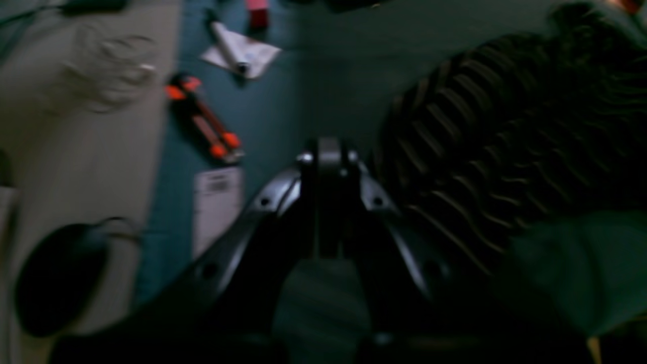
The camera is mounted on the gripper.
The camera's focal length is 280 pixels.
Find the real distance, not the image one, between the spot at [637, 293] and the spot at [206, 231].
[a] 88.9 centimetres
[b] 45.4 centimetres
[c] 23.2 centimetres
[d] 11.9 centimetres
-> b
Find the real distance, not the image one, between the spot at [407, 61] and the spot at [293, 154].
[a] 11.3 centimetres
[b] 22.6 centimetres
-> b
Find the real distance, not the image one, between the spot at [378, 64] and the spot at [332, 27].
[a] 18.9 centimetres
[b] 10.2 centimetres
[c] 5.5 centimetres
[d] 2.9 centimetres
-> b
